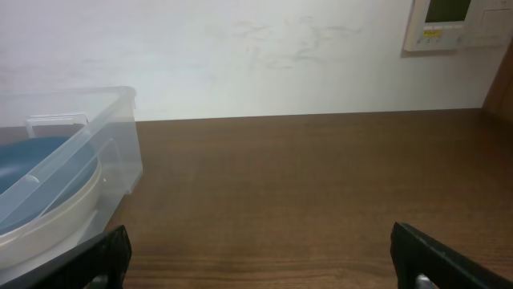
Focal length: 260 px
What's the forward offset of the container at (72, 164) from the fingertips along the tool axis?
14.4 cm

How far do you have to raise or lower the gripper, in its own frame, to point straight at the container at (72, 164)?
5.1 cm down

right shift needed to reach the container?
Nope

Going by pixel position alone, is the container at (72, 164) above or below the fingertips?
Above

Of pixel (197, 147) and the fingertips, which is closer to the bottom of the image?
The fingertips

